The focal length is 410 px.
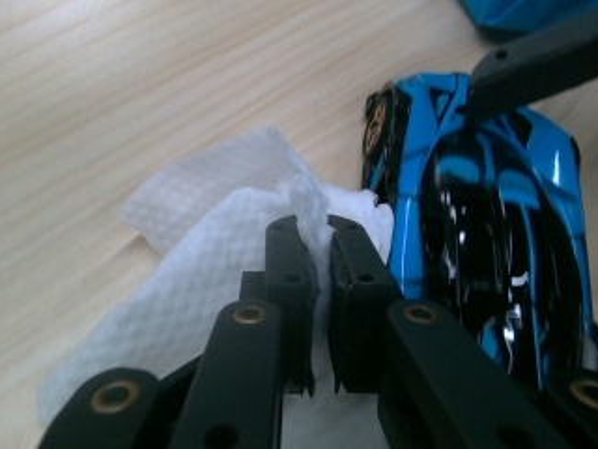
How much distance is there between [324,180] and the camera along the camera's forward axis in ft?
0.443

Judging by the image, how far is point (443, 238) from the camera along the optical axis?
11.2 centimetres

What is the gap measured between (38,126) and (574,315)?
0.524 ft

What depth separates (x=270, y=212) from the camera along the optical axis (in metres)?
0.104

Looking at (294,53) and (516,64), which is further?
(294,53)

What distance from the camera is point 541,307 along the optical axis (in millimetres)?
105

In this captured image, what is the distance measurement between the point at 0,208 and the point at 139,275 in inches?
1.83

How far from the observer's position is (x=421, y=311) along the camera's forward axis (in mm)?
73

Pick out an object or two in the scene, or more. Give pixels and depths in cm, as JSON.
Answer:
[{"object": "bunched white wipe", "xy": [195, 281], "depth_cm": 9.4}]

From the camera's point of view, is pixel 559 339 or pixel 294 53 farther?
pixel 294 53

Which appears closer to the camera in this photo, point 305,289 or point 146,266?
point 305,289

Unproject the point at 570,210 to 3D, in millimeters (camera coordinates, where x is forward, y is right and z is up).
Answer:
(129, 83, 4)

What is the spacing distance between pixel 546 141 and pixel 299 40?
0.097 meters

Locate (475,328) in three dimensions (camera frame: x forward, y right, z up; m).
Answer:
(0.102, 0.043, -0.026)

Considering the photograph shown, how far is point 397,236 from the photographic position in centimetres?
10.7

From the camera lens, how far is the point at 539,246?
0.368ft

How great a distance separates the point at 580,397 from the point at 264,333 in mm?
45

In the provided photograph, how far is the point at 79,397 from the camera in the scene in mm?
55
